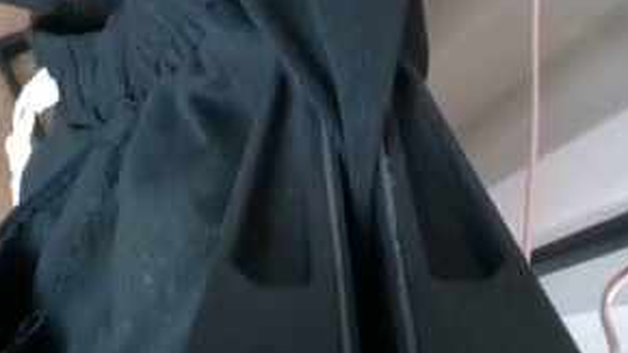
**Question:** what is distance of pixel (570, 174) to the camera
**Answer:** 102.7 cm

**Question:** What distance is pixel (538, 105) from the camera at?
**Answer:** 101.7 cm

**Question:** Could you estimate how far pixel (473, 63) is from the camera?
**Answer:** 108.9 cm

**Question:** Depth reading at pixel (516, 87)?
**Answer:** 105.4 cm

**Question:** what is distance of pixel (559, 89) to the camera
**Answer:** 97.5 cm

